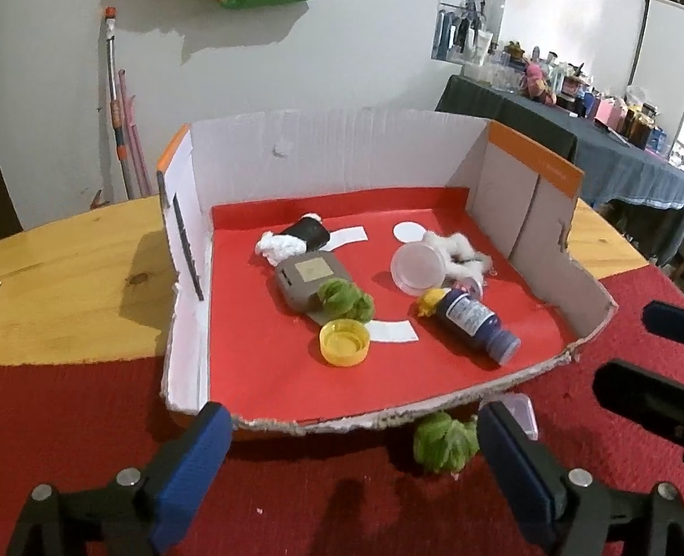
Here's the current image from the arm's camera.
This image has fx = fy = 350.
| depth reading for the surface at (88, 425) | 0.16m |
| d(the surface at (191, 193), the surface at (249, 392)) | 0.16m |
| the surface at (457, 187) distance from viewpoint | 0.34m |
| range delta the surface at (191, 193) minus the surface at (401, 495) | 0.10m |
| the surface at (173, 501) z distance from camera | 0.06m |
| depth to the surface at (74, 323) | 0.23m |
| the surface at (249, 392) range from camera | 0.19m |
